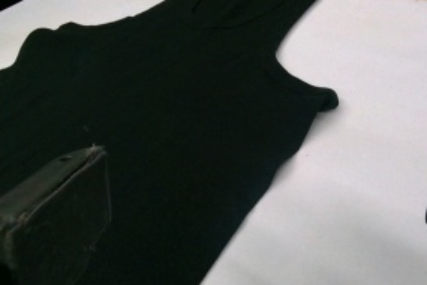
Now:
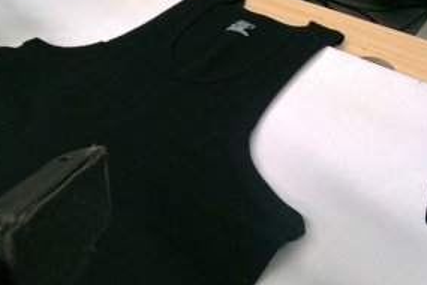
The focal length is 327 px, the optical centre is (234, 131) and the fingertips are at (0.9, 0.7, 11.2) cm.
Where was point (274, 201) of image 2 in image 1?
[304, 87]
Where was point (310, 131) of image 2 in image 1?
[328, 43]
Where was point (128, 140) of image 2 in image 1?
[165, 73]
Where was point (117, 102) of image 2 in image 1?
[151, 51]
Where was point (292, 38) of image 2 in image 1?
out of view
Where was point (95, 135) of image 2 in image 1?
[133, 77]
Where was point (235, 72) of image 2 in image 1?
[253, 17]
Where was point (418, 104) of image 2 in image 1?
[418, 14]
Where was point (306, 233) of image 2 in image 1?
[339, 105]
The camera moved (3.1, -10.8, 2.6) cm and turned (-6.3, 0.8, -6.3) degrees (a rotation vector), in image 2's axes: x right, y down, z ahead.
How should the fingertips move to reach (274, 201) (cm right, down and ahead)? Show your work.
In image 1: (304, 87)
Lens distortion: small
Without the rotation = (304, 87) rotated by (6.3, -0.8, 6.3) degrees = (307, 58)
Shift in y = 58 - 201 = -143 px
Pixels from centre = 58 - 131 = -73 px
Depth = (focal length · move down - pixels from centre · move ahead) / shift = (327 · (-10.8) - (-73) · 2.6) / (-143) = (-3531.6 - (-189.8)) / (-143) = -3341.8 / (-143) = 23.4 cm
Right of the camera = (x - centre x) · depth / focal length = (274 - 234) · 23.4 / 327 = 2.9 cm
Down from the camera = (y - centre y) · depth / focal length = (201 - 131) · 23.4 / 327 = 5.0 cm
Offset = (right, down, depth) - fingertips = (2.9, 5.0, 23.4) - (0.9, 0.7, 11.2) = (2.0, 4.3, 12.2) cm
Between the fingers? no
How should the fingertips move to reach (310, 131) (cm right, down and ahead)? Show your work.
In image 1: (328, 43)
Lens distortion: small
Without the rotation = (328, 43) rotated by (6.3, -0.8, 6.3) degrees = (338, 15)
Shift in y = 15 - 131 = -116 px
Pixels from centre = 15 - 131 = -116 px
Depth = (focal length · move down - pixels from centre · move ahead) / shift = (327 · (-10.8) - (-116) · 2.6) / (-116) = (-3531.6 - (-301.6)) / (-116) = -3230 / (-116) = 27.8 cm
Right of the camera = (x - centre x) · depth / focal length = (310 - 234) · 27.8 / 327 = 6.5 cm
Down from the camera = (y - centre y) · depth / focal length = (131 - 131) · 27.8 / 327 = 0.0 cm
Offset = (right, down, depth) - fingertips = (6.5, 0.0, 27.8) - (0.9, 0.7, 11.2) = (5.6, -0.7, 16.6) cm
Between the fingers? no
